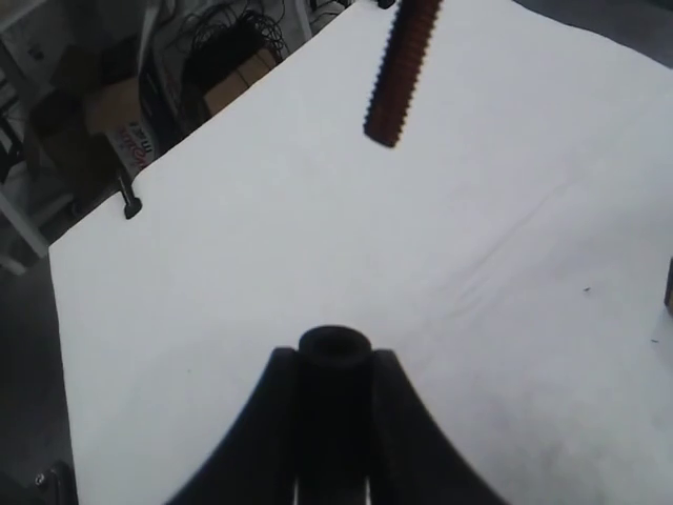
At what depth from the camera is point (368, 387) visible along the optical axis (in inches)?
3.97

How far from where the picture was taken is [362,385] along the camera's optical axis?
0.099m

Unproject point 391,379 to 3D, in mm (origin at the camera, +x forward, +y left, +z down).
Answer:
(104, -10, 29)

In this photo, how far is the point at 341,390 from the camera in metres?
0.098

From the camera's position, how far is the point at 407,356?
1.050 feet

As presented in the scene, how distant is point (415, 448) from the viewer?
8.7cm

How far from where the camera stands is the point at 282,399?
99 millimetres

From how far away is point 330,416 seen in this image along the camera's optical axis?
0.324ft

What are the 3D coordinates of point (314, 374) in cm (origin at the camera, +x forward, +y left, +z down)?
(9.8, 0.5, 2.7)

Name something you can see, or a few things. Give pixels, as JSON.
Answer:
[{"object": "black sleeve", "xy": [334, 350]}]

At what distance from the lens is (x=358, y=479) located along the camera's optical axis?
4.07 inches

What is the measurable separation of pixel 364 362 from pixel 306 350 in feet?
0.037
